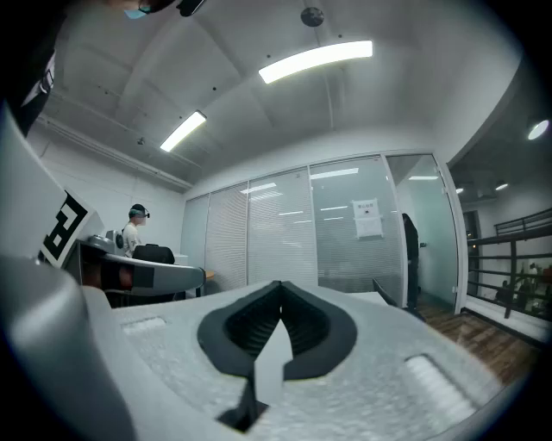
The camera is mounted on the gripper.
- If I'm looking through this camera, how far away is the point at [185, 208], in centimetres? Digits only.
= 317.3
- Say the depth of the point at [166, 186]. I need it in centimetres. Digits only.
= 285.6
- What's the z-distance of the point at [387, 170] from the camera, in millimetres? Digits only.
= 1458
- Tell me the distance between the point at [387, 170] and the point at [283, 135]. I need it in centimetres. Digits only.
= 189.8
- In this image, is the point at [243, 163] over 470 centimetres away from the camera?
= No.
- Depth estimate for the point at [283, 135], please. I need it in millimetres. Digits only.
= 2291
